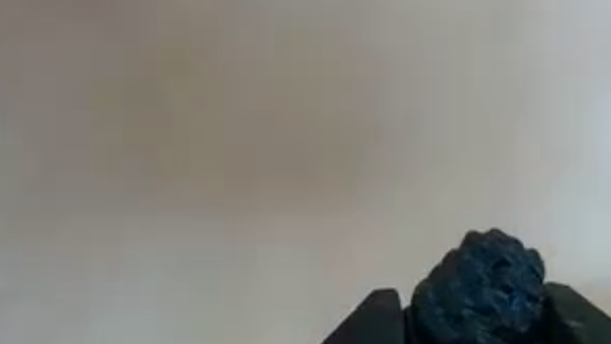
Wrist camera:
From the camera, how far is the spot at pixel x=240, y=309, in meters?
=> The depth is 0.123 m.
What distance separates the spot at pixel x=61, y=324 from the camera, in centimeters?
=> Somewhere near 11.3 cm.
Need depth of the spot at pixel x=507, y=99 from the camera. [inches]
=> The spot at pixel x=507, y=99 sits about 5.1 in away.
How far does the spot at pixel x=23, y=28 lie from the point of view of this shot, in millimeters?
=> I'd say 96 mm.
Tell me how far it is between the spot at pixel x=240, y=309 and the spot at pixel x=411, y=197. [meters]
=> Roughly 0.038 m in a straight line.
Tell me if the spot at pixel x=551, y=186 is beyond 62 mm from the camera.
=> yes
